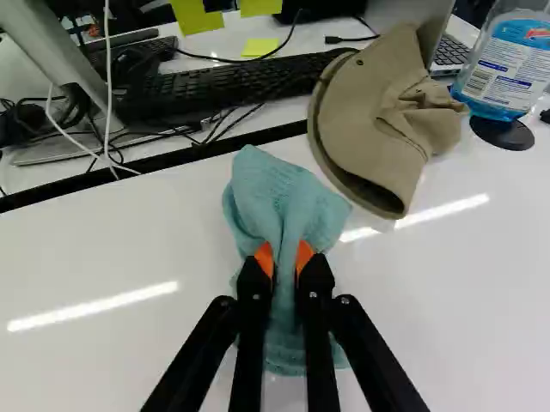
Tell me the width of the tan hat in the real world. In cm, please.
Around 20.8 cm
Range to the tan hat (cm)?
Around 27.5 cm
